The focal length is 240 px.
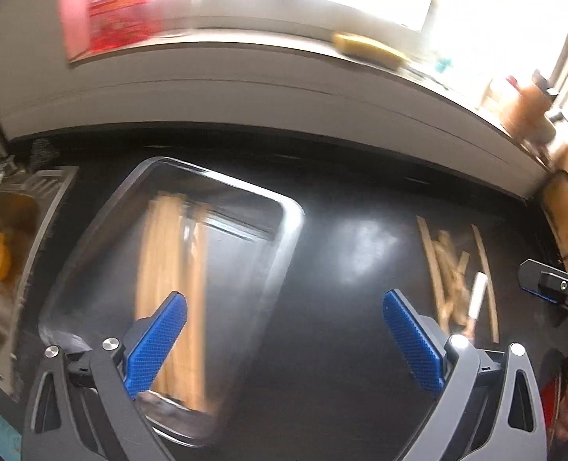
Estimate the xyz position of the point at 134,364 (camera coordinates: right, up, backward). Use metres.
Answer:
(-0.050, -0.046, -0.062)

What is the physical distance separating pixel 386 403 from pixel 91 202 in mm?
472

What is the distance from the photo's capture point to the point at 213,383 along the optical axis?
200 millimetres

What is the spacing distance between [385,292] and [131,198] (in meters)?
0.338

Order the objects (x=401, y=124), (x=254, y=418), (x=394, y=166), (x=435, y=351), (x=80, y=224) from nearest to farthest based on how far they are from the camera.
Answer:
(x=435, y=351) < (x=254, y=418) < (x=80, y=224) < (x=401, y=124) < (x=394, y=166)

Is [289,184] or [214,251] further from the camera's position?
[289,184]

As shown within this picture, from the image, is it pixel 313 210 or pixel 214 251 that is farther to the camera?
pixel 313 210

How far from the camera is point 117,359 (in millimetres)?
60

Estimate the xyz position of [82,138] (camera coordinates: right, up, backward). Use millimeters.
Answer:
(-375, 169, -312)

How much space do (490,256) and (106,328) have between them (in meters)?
0.634

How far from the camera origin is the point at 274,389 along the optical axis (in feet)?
0.684

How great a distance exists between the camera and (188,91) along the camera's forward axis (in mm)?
289

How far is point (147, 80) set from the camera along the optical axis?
0.856ft

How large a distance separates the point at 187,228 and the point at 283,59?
0.249m

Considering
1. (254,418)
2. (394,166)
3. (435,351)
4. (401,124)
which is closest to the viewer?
(435,351)

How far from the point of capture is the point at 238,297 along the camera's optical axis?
0.253 metres

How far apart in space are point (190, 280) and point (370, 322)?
8.37 inches

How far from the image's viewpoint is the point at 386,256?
0.314m

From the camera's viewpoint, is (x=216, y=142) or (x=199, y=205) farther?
(x=216, y=142)

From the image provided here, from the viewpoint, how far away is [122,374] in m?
0.058

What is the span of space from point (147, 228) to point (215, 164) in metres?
0.143

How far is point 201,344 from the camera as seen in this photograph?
217 mm

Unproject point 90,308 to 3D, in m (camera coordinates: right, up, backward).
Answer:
(-0.222, -0.093, -0.203)
